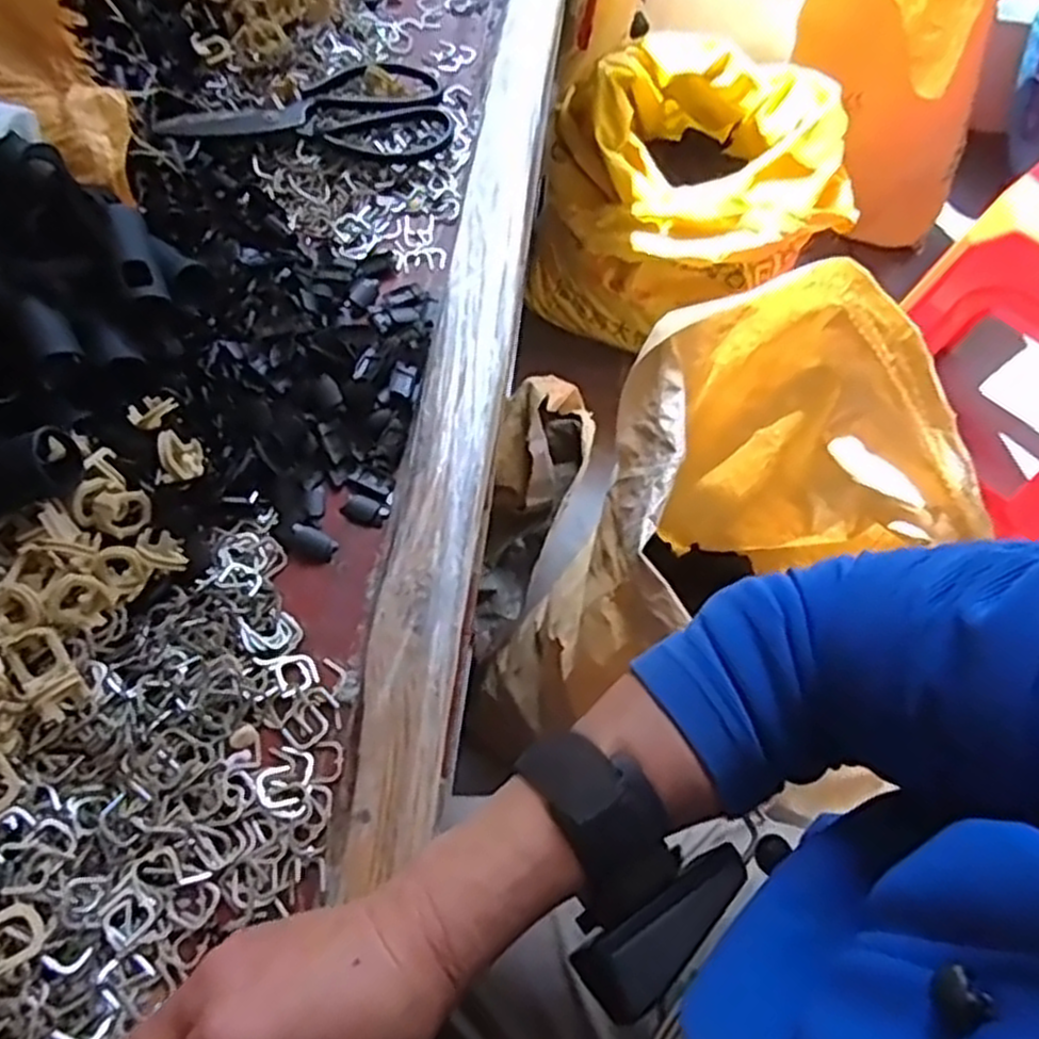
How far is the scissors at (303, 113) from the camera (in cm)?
56.4
